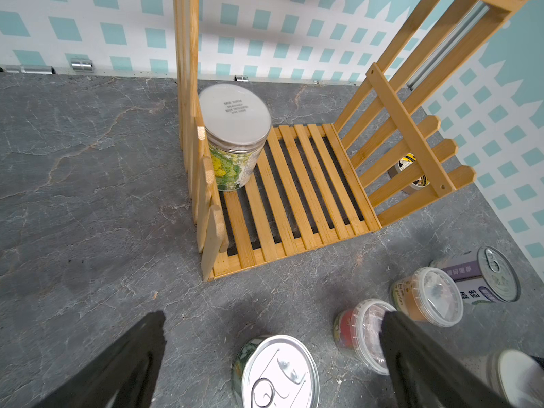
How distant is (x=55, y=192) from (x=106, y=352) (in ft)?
0.952

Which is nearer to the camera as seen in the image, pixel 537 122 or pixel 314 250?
pixel 314 250

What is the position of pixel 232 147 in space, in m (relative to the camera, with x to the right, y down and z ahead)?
(-0.042, -0.056, 0.237)

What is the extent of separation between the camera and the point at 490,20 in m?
0.225

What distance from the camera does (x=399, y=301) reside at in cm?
34.2

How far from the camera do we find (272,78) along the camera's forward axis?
52.7 cm

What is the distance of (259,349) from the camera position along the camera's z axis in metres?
0.218

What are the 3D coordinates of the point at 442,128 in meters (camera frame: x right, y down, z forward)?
(0.511, -0.215, 0.682)

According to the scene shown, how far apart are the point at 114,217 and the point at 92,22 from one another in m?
0.281

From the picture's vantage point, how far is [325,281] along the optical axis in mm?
333

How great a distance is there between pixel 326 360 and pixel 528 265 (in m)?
0.530

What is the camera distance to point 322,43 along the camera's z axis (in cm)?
49.4

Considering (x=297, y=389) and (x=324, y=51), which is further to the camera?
(x=324, y=51)

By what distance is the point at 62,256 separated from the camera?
24.8cm

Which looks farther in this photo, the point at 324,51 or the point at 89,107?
the point at 324,51

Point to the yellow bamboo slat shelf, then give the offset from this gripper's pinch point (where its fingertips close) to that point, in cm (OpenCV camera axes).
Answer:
(293, 198), offset (3.4, -5.7, 25.2)

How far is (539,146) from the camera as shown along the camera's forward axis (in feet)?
1.673

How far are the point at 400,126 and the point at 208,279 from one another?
0.323 metres
